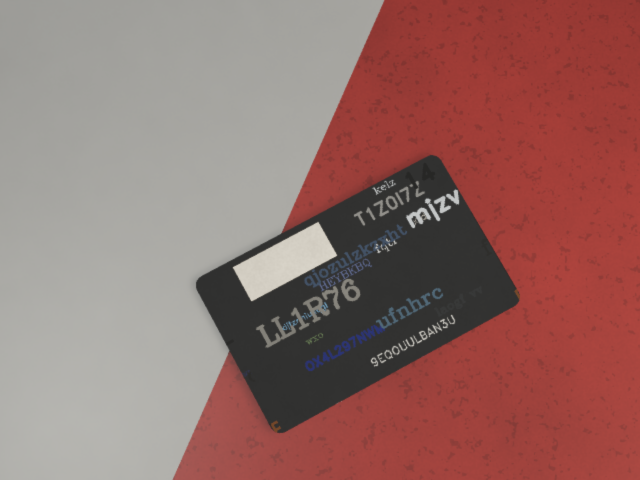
> How much distance lies between the card @ 356,293 and pixel 442,144, point to point (m)? Tell me briefly.
~0.055 metres
> distance from pixel 375,194 to pixel 415,316 (m)? Answer in a sentence.
That's roughly 0.040 metres.
> What's the 3D distance pixel 164,226 to pixel 281,81 (m)? Tell me briefly.
Looks like 0.059 metres.
> Say the depth of the card @ 356,293. Use m. Answer in a sentence.
It's 0.429 metres away.
> Check whether the distance from the camera to pixel 442,144 is below 0.2 metres.
No
> Based on this photo, what's the distance between pixel 213,303 and pixel 287,396 (m)? Tell me briefly.
0.036 metres
